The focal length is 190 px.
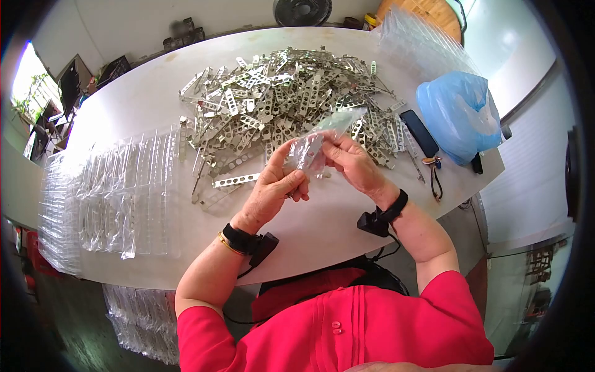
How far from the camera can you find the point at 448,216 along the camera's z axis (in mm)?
1104

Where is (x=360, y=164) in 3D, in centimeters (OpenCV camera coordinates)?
(11.4, -1.5, 29.4)

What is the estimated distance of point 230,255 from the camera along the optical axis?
29.9 centimetres

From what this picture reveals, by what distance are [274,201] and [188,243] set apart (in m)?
0.228

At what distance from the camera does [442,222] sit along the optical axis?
106.0cm

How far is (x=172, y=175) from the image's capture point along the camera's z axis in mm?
407

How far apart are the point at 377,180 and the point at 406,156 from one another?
0.242 metres

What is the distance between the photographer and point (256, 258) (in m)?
0.331

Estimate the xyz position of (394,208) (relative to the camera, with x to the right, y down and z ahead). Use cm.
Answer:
(18.6, 6.1, 29.9)

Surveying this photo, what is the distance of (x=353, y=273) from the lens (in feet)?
1.344

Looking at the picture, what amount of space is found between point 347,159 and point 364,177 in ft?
0.135

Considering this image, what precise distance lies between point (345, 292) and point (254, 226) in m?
0.194

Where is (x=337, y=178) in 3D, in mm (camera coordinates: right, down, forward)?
(109, 10, 427)

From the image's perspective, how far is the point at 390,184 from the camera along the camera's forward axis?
30.1 cm

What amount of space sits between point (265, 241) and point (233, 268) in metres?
0.080

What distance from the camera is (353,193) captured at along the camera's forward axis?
418 millimetres

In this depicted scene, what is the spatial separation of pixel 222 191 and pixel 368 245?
1.155 feet

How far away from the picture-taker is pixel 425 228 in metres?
0.275
